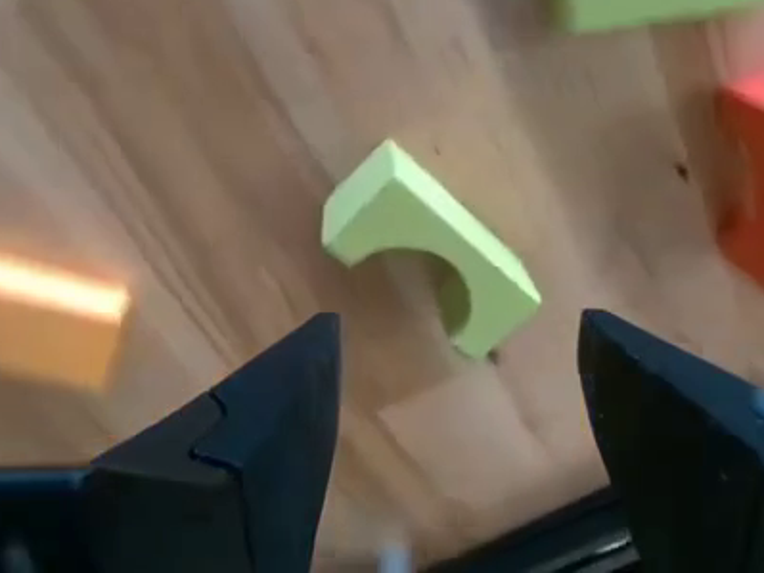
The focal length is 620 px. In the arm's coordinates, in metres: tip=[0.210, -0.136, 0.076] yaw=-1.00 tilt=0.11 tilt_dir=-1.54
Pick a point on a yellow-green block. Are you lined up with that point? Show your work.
Yellow-green block: at (389, 209)
Spot straight below the gripper: (426, 206)
Offset right in the image ≈ -0.009 m
Offset up in the image ≈ -0.001 m
Image right, in the arm's axes = (cos(yaw), sin(yaw)) = (cos(-1.00), sin(-1.00)) = (0.540, -0.841)
Image up, in the arm's axes = (-sin(yaw), cos(yaw)) = (0.841, 0.540)
Move = offset right × image right + offset up × image up = -0.009 × (0.540, -0.841) + (-0.001) × (0.841, 0.540) = (-0.006, 0.007) m
Target = tip + move = (0.210, -0.136) + (-0.006, 0.007) = (0.204, -0.129) m
Distance to move = √((-0.006)² + 0.007²) = 0.009 m
Lined up (within 0.02 m)? 0.009 < 0.02, so yes
